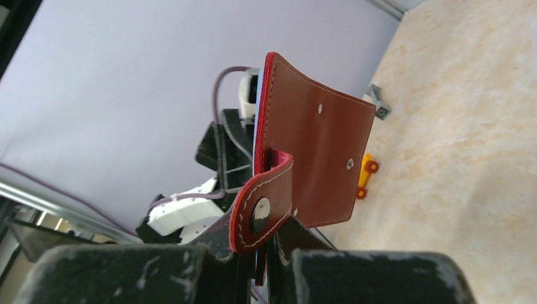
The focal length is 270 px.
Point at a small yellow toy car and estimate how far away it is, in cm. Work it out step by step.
Position in the image: (370, 164)
Endpoints: (363, 198), (372, 155)
Span in the image = sqrt((372 - 363)^2 + (198 - 155)^2) = 44 px
True span: about 9.9 cm
Depth = focal length * true span / span in the image = 270 * 9.9 / 44 = 60.8 cm
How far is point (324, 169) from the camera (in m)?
0.179
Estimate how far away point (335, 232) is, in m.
0.637
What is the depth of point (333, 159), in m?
0.187
